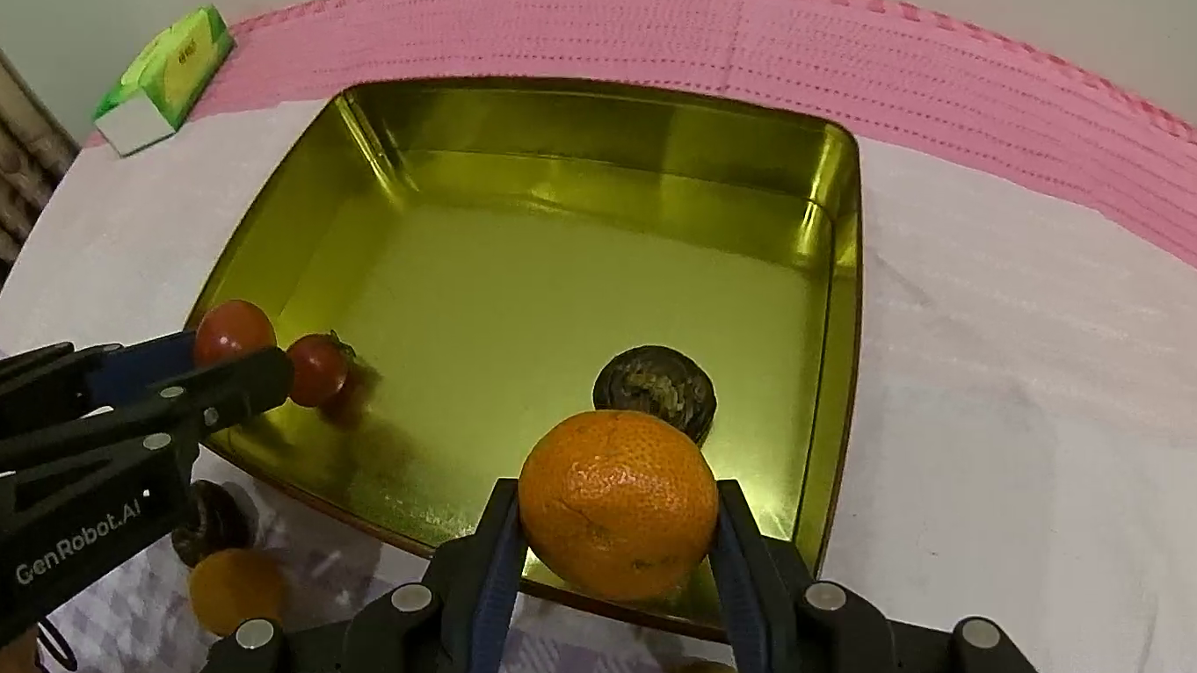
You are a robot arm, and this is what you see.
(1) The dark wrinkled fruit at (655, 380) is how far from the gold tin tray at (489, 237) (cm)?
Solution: around 11.1 cm
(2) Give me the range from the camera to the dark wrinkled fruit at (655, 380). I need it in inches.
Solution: around 6.4 in
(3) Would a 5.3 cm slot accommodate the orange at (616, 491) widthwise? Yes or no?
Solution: yes
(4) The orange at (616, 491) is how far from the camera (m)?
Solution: around 0.098 m
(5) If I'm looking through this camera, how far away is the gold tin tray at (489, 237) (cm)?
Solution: around 22.9 cm
